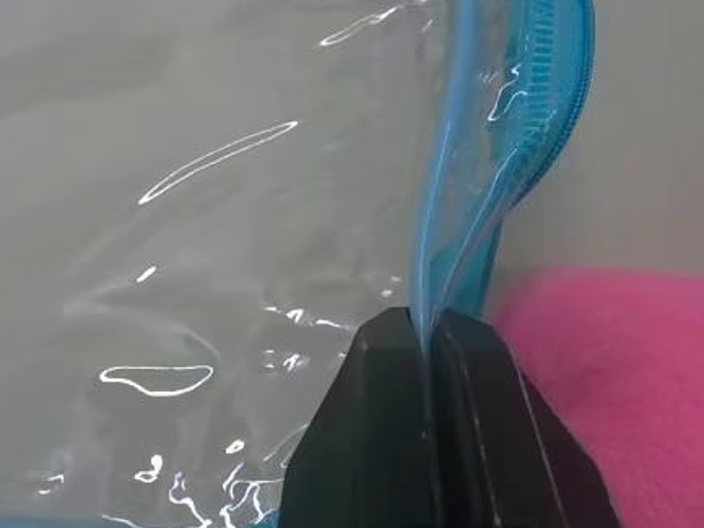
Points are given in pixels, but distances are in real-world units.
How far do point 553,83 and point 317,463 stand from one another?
0.072 m

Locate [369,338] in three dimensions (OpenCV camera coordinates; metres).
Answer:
(0.002, 0.009, 0.080)

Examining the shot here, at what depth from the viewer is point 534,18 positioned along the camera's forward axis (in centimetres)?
11.1

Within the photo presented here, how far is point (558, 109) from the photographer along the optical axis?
101mm

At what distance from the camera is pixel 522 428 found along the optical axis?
0.066m

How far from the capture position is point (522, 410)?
2.68 inches

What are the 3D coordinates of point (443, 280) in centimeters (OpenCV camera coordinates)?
(1.3, 0.2, 9.0)

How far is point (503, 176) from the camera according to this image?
95 millimetres

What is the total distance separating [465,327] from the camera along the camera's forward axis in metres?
0.081

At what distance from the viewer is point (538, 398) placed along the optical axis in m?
0.070

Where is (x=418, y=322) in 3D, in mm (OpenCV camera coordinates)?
(9, 8, 83)

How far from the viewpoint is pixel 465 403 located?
0.224 feet

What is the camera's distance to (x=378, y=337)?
8.0 cm
